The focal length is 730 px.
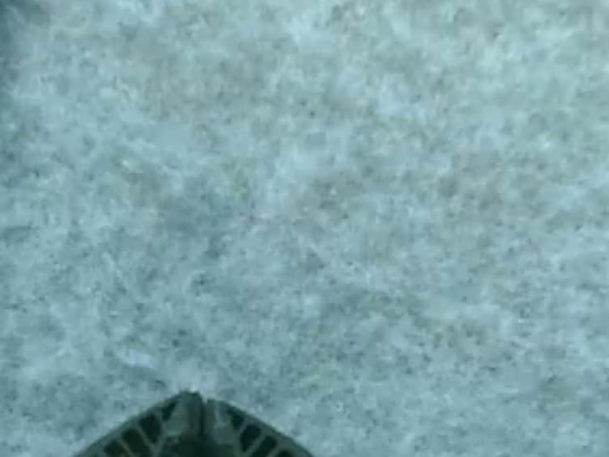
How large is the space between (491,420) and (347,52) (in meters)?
0.079

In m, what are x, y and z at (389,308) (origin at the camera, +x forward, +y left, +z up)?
(0.144, -0.017, -0.016)

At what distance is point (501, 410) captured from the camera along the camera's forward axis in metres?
0.142

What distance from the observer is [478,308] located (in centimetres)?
14.5

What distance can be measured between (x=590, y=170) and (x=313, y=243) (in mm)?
57

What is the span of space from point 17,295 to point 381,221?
0.243ft

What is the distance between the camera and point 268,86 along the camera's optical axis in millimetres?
151

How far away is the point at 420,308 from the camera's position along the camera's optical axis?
0.145 meters

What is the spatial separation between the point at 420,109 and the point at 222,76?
1.60 inches

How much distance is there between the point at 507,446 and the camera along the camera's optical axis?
0.140 meters

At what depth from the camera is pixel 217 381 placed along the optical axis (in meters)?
0.141

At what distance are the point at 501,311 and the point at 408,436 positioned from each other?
30mm

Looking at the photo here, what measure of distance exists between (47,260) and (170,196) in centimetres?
2.8

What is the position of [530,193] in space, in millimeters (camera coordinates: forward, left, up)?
(150, -45, 7)

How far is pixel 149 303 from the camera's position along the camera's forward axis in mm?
143

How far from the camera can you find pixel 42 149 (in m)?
0.147

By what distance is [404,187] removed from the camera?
14.9 centimetres

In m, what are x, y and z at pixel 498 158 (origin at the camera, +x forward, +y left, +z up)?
(0.151, -0.039, 0.014)
